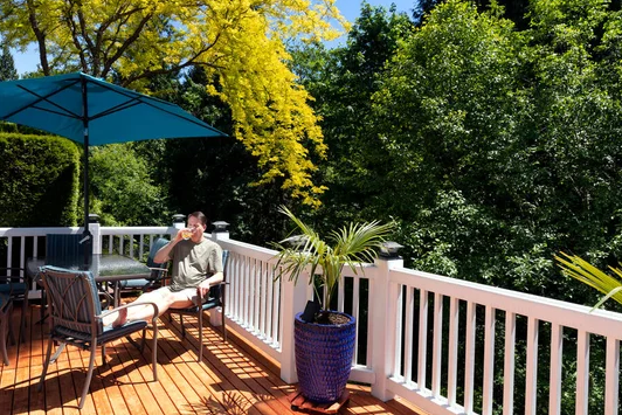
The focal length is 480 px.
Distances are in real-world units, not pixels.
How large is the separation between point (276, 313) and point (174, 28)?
6929mm

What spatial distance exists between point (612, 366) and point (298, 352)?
1625mm

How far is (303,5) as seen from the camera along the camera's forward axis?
7.65 m

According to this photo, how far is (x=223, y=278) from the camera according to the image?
13.3 feet

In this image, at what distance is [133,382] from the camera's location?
10.6ft

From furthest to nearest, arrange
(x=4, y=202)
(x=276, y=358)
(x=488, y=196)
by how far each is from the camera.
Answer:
(x=488, y=196) → (x=4, y=202) → (x=276, y=358)

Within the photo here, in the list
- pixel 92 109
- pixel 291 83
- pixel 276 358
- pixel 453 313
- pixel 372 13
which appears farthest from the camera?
pixel 372 13

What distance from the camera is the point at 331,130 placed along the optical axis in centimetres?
1352

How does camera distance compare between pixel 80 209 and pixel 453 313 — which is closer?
pixel 453 313

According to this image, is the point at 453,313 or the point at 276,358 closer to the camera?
the point at 453,313

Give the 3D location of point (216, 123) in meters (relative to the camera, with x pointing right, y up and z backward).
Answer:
(-3.05, 2.73, -15.45)

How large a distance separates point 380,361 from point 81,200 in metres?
5.87

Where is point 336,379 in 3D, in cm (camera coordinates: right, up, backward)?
(15, -101, -285)

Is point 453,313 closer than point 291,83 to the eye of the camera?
Yes

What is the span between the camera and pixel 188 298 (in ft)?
12.0

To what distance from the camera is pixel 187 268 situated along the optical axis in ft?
12.6

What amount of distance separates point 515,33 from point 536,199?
4.11 m

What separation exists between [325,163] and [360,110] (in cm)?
182

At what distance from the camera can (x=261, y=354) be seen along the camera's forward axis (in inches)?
154

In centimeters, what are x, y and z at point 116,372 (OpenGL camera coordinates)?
(-138, -117, -341)

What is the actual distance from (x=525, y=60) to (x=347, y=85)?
4.69 metres

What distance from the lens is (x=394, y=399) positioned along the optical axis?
308cm

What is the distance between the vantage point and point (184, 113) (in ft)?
14.2
